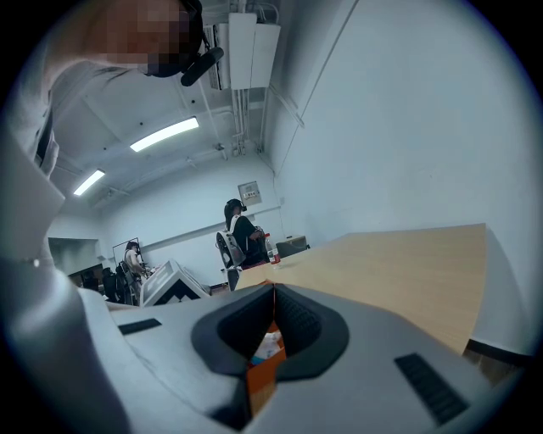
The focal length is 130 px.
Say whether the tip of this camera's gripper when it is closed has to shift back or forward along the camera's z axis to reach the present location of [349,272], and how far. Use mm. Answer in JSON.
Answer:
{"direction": "forward", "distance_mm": 320}

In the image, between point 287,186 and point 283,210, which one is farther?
point 283,210

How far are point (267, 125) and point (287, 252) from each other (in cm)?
248.1

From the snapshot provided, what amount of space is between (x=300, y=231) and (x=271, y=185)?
1.388 metres

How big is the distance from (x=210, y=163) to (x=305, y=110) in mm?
2638

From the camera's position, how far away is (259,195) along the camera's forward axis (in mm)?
3047

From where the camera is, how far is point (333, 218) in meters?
1.364

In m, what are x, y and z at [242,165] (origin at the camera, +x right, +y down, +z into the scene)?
(-0.778, -1.348, 3.028)

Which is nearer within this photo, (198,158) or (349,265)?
(349,265)

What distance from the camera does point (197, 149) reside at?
2494 millimetres

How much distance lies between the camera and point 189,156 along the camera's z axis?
96.86 inches

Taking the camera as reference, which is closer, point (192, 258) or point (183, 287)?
point (183, 287)

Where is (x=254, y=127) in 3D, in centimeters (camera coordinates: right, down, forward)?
(-42.2, -203.0, 246.0)

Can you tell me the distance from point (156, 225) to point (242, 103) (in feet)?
11.182

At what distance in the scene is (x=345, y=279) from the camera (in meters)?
0.395

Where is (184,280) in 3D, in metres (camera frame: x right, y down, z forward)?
(-0.102, 0.071, 0.122)

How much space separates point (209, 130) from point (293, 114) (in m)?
1.913

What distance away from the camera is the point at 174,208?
2729mm

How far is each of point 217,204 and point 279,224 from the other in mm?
1563

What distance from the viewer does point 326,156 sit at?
3.802ft

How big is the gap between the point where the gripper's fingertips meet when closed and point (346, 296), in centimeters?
33.9

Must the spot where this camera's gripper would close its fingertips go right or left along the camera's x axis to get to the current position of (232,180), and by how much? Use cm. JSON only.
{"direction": "left", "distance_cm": 97.6}

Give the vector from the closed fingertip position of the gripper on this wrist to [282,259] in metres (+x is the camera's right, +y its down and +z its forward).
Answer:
(0.079, 0.249, 0.818)

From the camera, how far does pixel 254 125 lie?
241.9cm

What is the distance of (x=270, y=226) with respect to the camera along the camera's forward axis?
3068mm

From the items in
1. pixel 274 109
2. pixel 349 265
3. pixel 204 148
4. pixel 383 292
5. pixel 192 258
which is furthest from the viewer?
pixel 192 258

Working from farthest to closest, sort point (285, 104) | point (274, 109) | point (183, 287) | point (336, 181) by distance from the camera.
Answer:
point (274, 109), point (285, 104), point (336, 181), point (183, 287)
